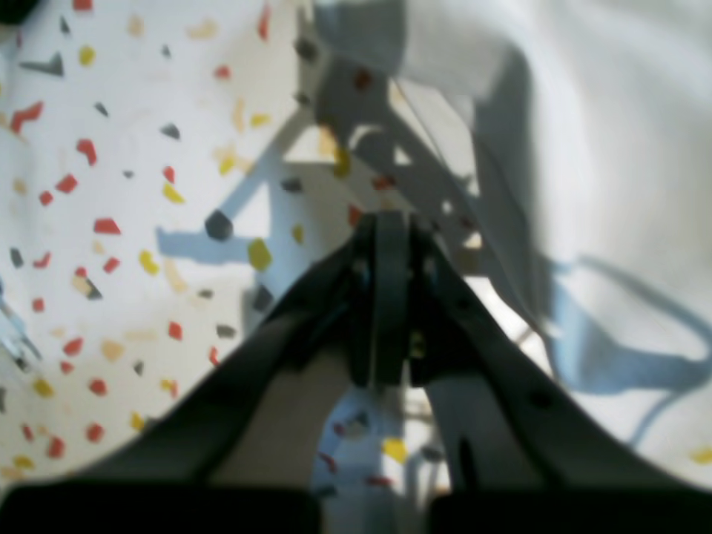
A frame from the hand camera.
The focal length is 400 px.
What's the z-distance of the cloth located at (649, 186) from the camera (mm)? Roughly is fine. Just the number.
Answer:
146
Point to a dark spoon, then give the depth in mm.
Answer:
can't see any dark spoon
